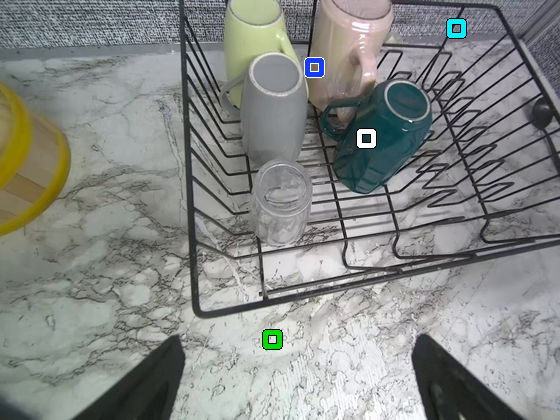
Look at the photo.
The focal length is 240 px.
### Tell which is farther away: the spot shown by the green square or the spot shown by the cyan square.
spot shown by the cyan square

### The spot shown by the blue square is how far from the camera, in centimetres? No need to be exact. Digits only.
30

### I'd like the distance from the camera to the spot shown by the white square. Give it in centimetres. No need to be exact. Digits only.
24

